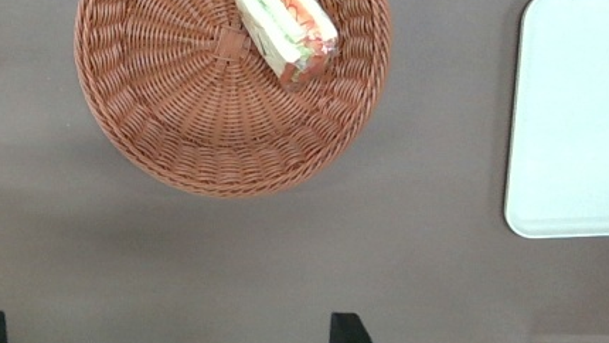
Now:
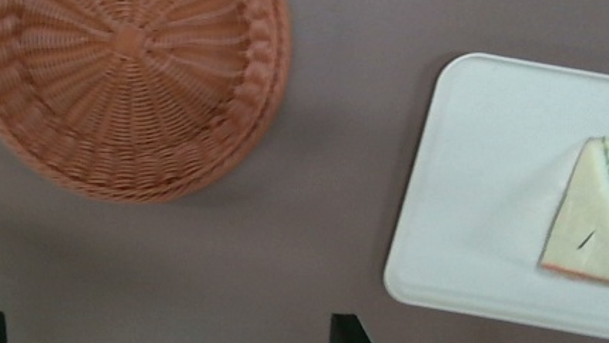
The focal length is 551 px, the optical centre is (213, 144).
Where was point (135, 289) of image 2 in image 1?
[268, 282]
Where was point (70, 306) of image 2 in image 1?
[208, 312]
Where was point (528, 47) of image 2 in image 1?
out of view
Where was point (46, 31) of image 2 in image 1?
[149, 52]
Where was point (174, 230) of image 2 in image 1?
[297, 216]
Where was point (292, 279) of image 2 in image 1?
[417, 240]
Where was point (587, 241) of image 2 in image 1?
out of view
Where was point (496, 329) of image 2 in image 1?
out of view
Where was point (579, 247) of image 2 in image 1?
out of view
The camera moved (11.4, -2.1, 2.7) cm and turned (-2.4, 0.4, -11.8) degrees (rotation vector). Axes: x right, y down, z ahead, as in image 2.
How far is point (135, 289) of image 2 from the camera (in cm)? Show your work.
In image 1: (268, 282)
Lens distortion: small
Corrected for the turn = (268, 282) rotated by (2.4, -0.4, 11.8) degrees = (237, 266)
Disparity in x = 237 - 135 = 102 px
Pixels from centre = 237 - 213 = 24 px
Depth = (focal length * move right - pixels from centre * move ahead) / disparity = (551 * 11.4 - 24 * 2.7) / 102 = (6281.4 - 64.8) / 102 = 6216.6 / 102 = 60.9 cm
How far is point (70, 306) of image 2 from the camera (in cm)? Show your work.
In image 1: (208, 312)
Lens distortion: small
Corrected for the turn = (208, 312) rotated by (2.4, -0.4, 11.8) degrees = (173, 282)
Disparity in x = 173 - 70 = 103 px
Pixels from centre = 173 - 213 = -40 px
Depth = (focal length * move right - pixels from centre * move ahead) / disparity = (551 * 11.4 - (-40) * 2.7) / 103 = (6281.4 - (-108)) / 103 = 6389.4 / 103 = 62.0 cm
